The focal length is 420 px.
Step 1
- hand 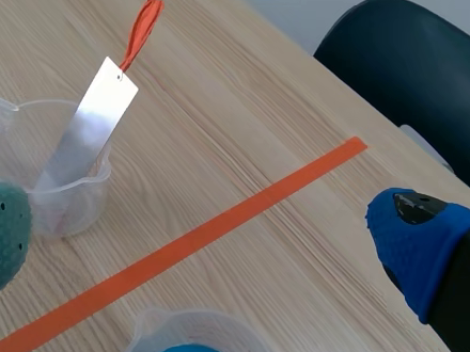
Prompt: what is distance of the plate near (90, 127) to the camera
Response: 0.329 m

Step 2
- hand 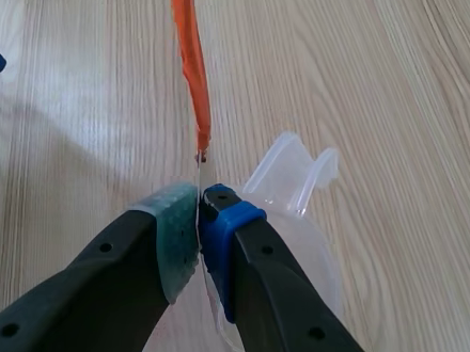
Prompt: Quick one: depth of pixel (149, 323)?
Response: 0.100 m

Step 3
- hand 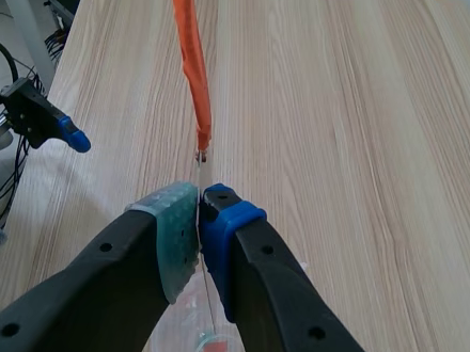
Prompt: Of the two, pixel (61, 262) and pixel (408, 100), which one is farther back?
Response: pixel (408, 100)

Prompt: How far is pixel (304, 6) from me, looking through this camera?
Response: 0.648 m

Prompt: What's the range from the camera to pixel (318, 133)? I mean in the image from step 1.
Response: 0.505 m

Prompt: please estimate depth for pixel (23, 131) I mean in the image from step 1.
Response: 0.348 m

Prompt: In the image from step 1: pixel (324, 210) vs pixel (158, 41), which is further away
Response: pixel (158, 41)

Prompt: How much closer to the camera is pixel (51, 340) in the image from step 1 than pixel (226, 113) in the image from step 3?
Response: 0.201 m

